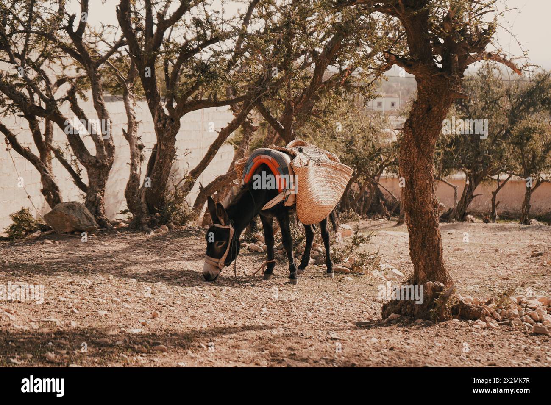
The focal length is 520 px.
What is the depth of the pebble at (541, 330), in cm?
492.6
